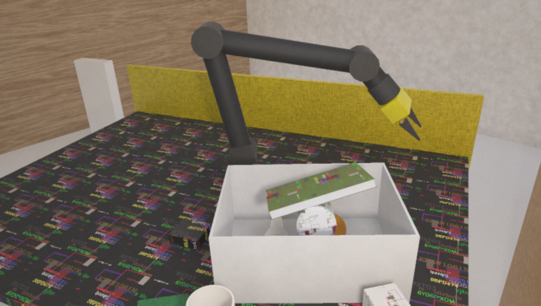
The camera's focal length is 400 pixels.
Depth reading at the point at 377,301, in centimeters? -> 74.1 cm
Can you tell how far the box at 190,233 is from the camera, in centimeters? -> 101.9 cm
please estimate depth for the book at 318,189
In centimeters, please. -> 88.6 cm
